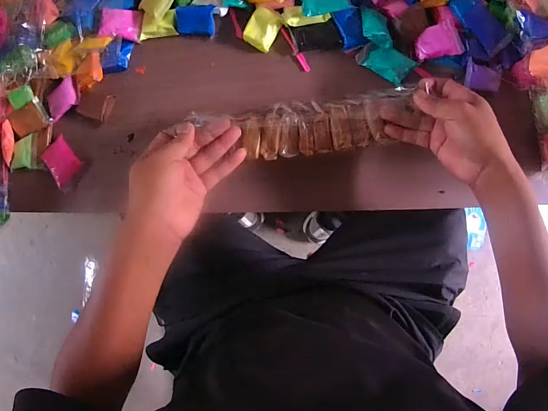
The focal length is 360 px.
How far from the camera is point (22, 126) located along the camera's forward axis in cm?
44.8

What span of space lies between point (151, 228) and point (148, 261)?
34 millimetres

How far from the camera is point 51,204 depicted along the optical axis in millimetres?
475

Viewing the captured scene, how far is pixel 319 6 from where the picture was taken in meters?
0.394

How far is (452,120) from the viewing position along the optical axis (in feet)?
1.058

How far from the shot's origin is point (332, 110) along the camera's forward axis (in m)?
0.388

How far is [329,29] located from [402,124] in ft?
0.548

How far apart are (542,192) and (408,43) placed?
28.6cm

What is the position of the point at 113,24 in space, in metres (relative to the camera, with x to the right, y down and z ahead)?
(-0.229, -0.258, 0.424)

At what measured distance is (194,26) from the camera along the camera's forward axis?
0.431m

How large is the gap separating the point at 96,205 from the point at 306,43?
1.200 ft

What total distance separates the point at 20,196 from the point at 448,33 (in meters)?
0.682

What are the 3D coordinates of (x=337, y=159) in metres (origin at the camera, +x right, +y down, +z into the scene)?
(0.079, -0.058, 0.440)

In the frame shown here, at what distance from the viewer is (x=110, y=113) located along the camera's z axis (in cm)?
45.4

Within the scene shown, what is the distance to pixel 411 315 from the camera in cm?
46.0

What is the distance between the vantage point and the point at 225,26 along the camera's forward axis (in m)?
0.443

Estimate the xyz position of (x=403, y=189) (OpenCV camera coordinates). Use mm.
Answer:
(167, -20, 441)
